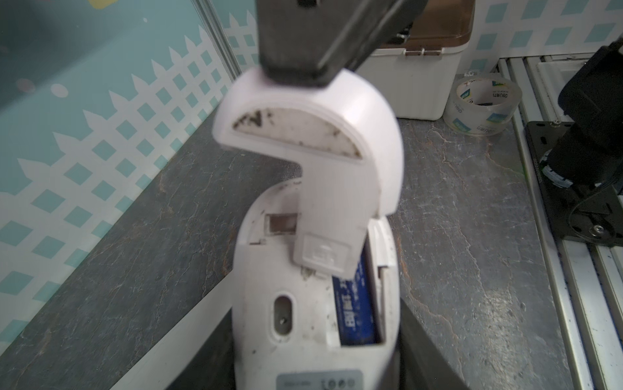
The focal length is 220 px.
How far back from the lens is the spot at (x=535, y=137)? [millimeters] roughly 338 millimeters
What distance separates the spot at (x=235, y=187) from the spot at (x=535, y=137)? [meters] roughly 0.518 meters
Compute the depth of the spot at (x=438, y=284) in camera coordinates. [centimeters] roughly 26.6 centimeters
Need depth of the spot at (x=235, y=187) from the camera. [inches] roughly 17.4 inches
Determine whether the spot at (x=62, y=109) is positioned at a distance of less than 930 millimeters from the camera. yes
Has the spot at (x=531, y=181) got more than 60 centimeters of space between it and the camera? no
